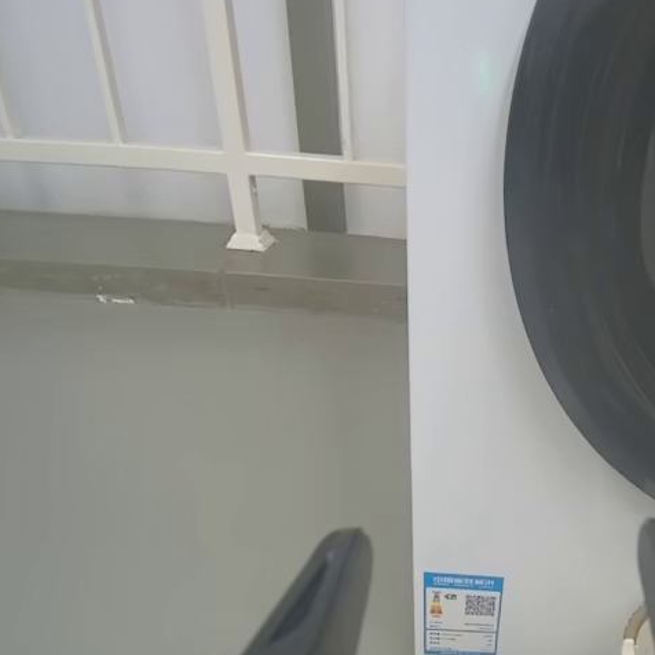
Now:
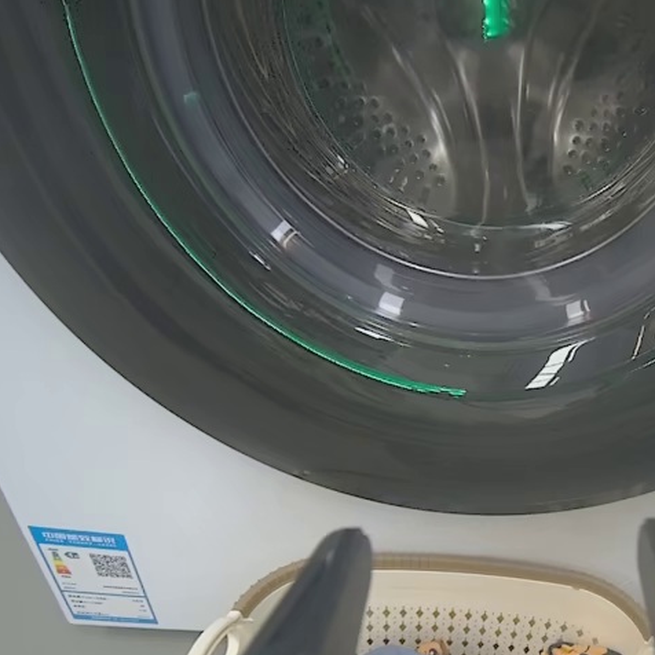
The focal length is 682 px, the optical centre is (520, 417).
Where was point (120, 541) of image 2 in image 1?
[498, 583]
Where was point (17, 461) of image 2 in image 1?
[439, 517]
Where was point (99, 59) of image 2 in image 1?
[649, 207]
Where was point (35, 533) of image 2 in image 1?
[426, 578]
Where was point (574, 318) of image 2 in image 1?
out of view
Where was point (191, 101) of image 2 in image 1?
out of view
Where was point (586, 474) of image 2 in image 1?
out of view
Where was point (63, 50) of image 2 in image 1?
[631, 202]
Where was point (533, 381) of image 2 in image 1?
out of view
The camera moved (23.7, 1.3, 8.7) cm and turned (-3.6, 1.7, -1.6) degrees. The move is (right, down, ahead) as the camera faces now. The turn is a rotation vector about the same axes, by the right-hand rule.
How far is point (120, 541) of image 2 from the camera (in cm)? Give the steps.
Same point in image 1: (498, 583)
Lens distortion: small
Without the rotation = (498, 583) rotated by (3.6, -1.7, 1.6) degrees = (474, 538)
Shift in x = 474 - 120 = 354 px
Pixels from centre = 474 - 520 = -46 px
Depth = (focal length * move right - pixels from centre * move ahead) / shift = (682 * 23.7 - (-46) * 8.7) / 354 = (16163.4 - (-400.2)) / 354 = 16563.6 / 354 = 46.8 cm
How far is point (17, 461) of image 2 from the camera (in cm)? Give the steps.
Same point in image 1: (439, 517)
Lens distortion: too large to triangulate
Estimated depth ~ 42.0 cm
